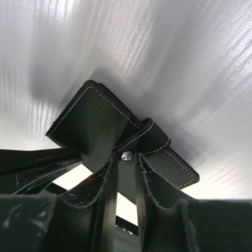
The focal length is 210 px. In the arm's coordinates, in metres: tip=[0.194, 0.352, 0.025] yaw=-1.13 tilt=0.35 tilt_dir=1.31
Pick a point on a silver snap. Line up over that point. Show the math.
Silver snap: pixel (127, 155)
Where the gripper would land: (126, 155)
Error right in the image ≈ 0.002 m
Error up in the image ≈ 0.001 m
Image right, in the arm's axes = (cos(yaw), sin(yaw)) = (cos(-1.13), sin(-1.13)) = (0.427, -0.904)
Image up, in the arm's axes = (-sin(yaw), cos(yaw)) = (0.904, 0.427)
Move = error right × image right + error up × image up = 0.002 × (0.427, -0.904) + 0.001 × (0.904, 0.427) = (0.002, -0.001) m
New position = tip + move = (0.194, 0.352) + (0.002, -0.001) = (0.196, 0.351) m
Length of the move = √(0.002² + (-0.001)²) = 0.002 m
Lined up already (within 0.02 m)? 0.002 < 0.02, so yes
